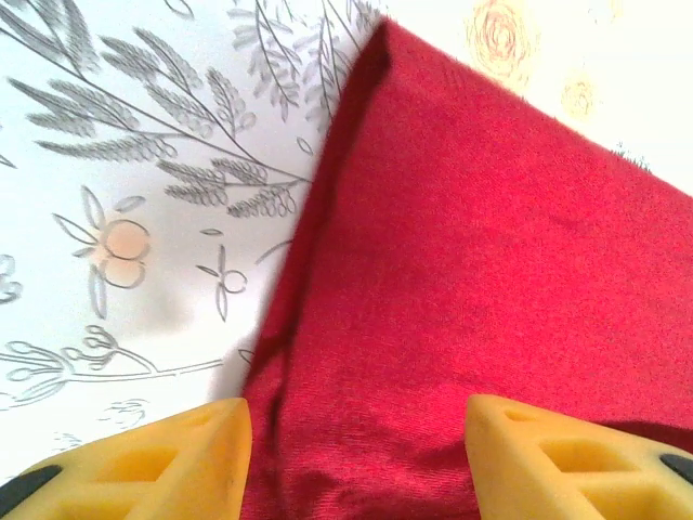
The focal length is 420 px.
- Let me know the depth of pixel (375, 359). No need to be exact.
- 14 cm from the camera.
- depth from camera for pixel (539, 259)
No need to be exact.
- About 16 cm from the camera.
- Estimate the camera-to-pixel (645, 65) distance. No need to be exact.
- I'd say 18 cm.
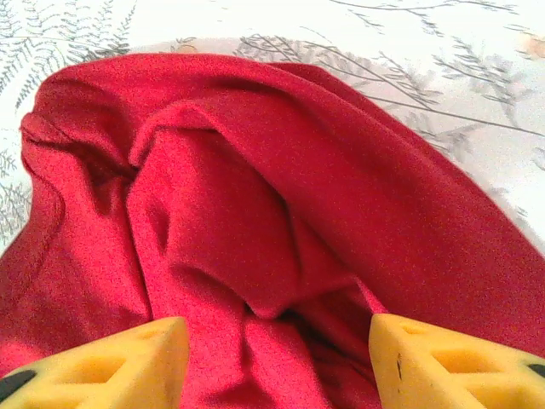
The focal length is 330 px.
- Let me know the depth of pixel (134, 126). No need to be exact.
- 17 cm from the camera.
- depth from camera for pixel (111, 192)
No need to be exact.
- About 15 cm from the camera.
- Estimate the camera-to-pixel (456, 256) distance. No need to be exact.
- I'd say 14 cm.
